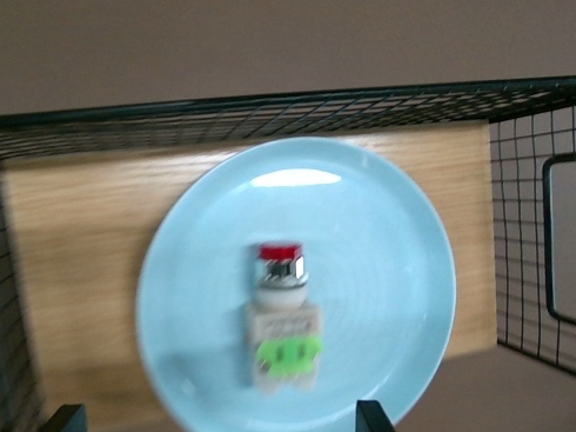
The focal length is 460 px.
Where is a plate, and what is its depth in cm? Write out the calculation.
Position in the image: (379, 258)
Edge pixels: (157, 393), (434, 208)
Apparent span = sqrt((434 - 157)^2 + (393 - 208)^2) = 333 px
Physical span ≈ 19.7 cm
Distance = focal length * physical span / apparent span = 460 * 19.7 / 333 = 27.2 cm
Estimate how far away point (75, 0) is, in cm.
34.7
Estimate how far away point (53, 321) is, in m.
0.272
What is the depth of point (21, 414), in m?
0.250
